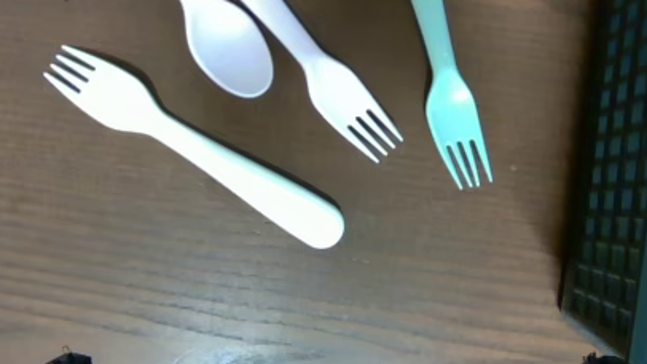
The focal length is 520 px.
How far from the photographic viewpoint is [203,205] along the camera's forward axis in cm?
25.2

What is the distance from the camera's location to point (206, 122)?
25.3cm

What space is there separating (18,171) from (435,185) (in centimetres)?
20.1

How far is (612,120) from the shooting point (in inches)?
9.22

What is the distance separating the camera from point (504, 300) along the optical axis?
0.860 feet

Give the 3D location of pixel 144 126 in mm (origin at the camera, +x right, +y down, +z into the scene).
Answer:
(-85, -26, 249)

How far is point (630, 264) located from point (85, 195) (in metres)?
0.239

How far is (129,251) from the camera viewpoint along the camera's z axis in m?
0.248

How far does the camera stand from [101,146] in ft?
0.815

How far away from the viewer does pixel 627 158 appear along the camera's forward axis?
214mm

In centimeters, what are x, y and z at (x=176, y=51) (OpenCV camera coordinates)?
(-7.1, -6.2, 25.2)

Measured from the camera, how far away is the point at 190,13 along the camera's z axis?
0.250m

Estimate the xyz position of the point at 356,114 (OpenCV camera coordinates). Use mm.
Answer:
(16, -33, 257)

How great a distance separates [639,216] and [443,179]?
3.63 inches

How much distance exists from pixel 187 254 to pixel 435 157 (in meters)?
0.132

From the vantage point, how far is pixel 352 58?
0.851ft

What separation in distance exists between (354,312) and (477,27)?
0.514 ft

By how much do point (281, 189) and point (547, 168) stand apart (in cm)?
13.7
